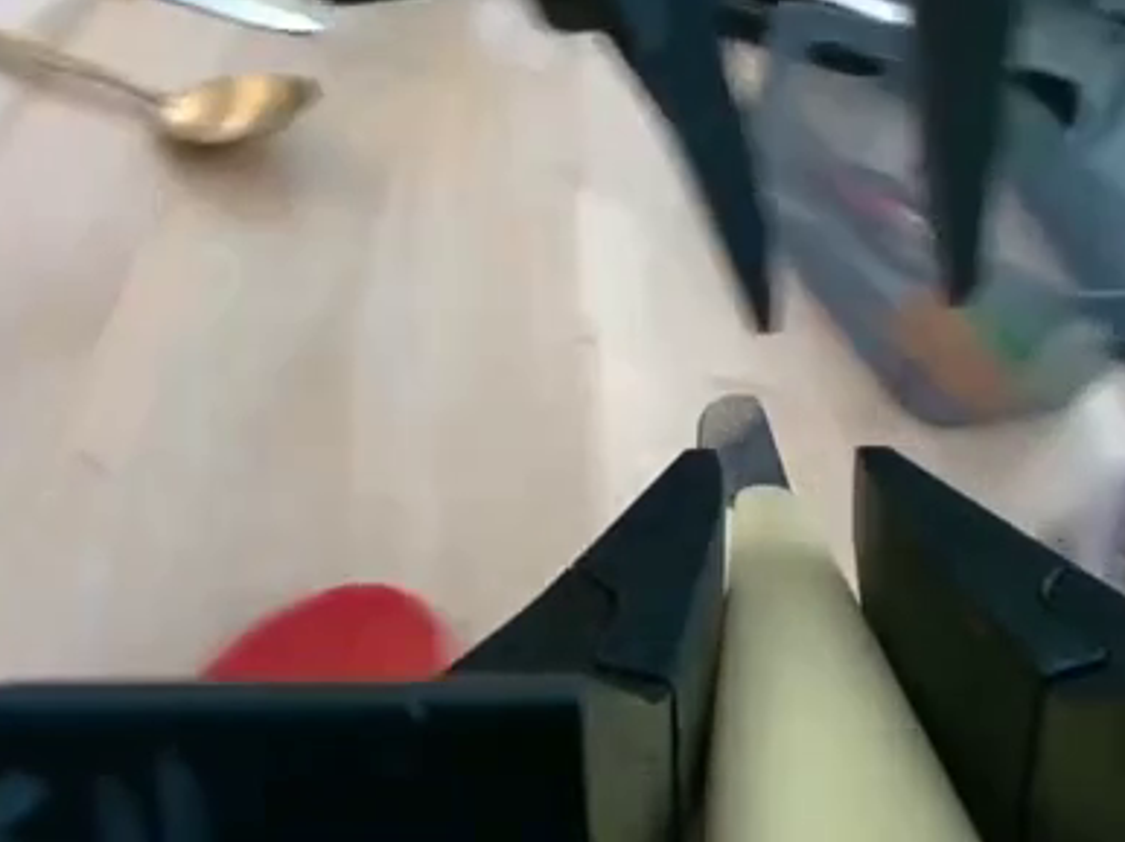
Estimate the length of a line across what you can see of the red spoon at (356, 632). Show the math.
Physical size ≈ 4.2 cm
Opposite edges: (246, 632), (444, 632)
Size in pixels = 444 - 246 = 198 px
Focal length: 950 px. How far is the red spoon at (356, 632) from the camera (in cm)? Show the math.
Distance = focal length · physical size / size in pixels = 950 · 4.2 / 198 = 20.2 cm
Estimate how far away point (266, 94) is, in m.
0.32
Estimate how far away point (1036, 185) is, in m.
0.48
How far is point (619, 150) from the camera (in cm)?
43.4
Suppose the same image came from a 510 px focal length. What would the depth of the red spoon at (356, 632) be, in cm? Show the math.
Distance = focal length · physical size / size in pixels = 510 · 4.2 / 198 = 10.8 cm
